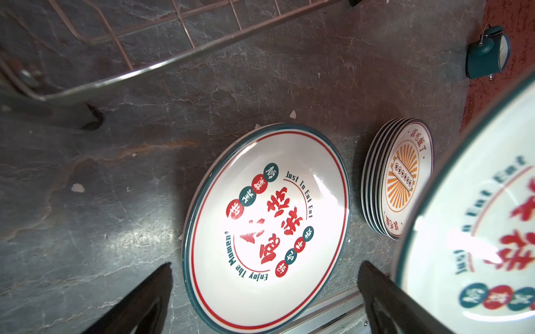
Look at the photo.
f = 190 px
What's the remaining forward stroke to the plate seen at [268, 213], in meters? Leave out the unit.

0.094

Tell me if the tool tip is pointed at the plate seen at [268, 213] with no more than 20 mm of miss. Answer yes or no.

no

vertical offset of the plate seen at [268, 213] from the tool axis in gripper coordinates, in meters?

down by 0.043

